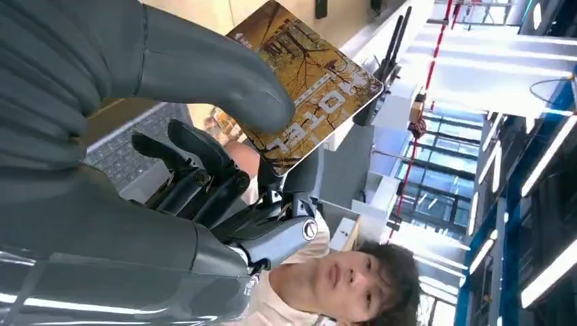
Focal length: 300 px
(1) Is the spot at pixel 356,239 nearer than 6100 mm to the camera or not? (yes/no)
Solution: Yes.
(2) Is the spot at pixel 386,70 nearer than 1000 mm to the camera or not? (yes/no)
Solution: Yes.
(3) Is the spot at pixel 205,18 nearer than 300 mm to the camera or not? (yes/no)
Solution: No.
